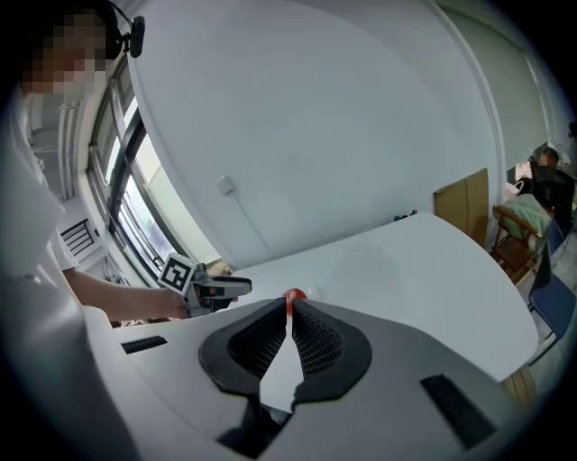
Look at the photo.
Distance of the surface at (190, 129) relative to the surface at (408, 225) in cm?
118.8 centimetres
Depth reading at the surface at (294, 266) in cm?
62.1 centimetres
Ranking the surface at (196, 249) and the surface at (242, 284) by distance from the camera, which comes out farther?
the surface at (196, 249)
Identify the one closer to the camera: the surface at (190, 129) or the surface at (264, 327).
the surface at (264, 327)
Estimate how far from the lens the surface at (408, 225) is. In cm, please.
43.7 centimetres
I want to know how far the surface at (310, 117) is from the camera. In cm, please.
50.2 centimetres
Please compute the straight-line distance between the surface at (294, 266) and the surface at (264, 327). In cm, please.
56.0 centimetres
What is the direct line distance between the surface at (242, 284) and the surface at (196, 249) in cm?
151.8 centimetres
